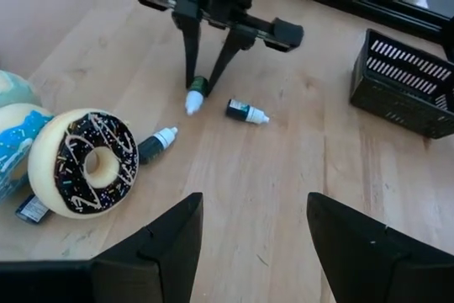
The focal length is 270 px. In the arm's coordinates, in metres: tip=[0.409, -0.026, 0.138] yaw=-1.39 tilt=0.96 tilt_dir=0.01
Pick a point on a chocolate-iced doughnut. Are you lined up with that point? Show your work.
Chocolate-iced doughnut: pixel (80, 193)
Going straight down, the gripper lands at: (202, 270)
Error right in the picture ≈ -0.094 m
Error up in the picture ≈ 0.036 m
Picture right, in the arm's axes = (cos(yaw), sin(yaw)) = (cos(-1.39), sin(-1.39)) = (0.180, -0.984)
Picture up, in the arm's axes = (-sin(yaw), cos(yaw)) = (0.984, 0.180)
Move = error right × picture right + error up × picture up = -0.094 × (0.180, -0.984) + 0.036 × (0.984, 0.180) = (0.019, 0.099) m
Target = tip + move = (0.409, -0.026) + (0.019, 0.099) = (0.428, 0.073) m
Distance to move = √(0.019² + 0.099²) = 0.101 m
Lined up (within 0.02 m)? 0.101 ≥ 0.02, so no
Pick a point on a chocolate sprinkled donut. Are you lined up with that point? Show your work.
Chocolate sprinkled donut: pixel (97, 130)
Going straight down, the gripper lands at: (202, 270)
Error right in the picture ≈ -0.091 m
Error up in the picture ≈ 0.078 m
Picture right, in the arm's axes = (cos(yaw), sin(yaw)) = (cos(-1.39), sin(-1.39)) = (0.180, -0.984)
Picture up, in the arm's axes = (-sin(yaw), cos(yaw)) = (0.984, 0.180)
Move = error right × picture right + error up × picture up = -0.091 × (0.180, -0.984) + 0.078 × (0.984, 0.180) = (0.060, 0.104) m
Target = tip + move = (0.409, -0.026) + (0.060, 0.104) = (0.469, 0.078) m
Distance to move = √(0.060² + 0.104²) = 0.120 m
Lined up (within 0.02 m)? 0.120 ≥ 0.02, so no
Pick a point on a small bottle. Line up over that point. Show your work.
Small bottle: pixel (240, 112)
Going straight down, the gripper lands at: (202, 270)
Error right in the picture ≈ 0.030 m
Error up in the picture ≈ 0.158 m
Picture right, in the arm's axes = (cos(yaw), sin(yaw)) = (cos(-1.39), sin(-1.39)) = (0.180, -0.984)
Picture up, in the arm's axes = (-sin(yaw), cos(yaw)) = (0.984, 0.180)
Move = error right × picture right + error up × picture up = 0.030 × (0.180, -0.984) + 0.158 × (0.984, 0.180) = (0.161, -0.001) m
Target = tip + move = (0.409, -0.026) + (0.161, -0.001) = (0.570, -0.027) m
Distance to move = √(0.161² + (-0.001)²) = 0.161 m
Lined up to begin with (within 0.02 m)? 0.161 ≥ 0.02, so no
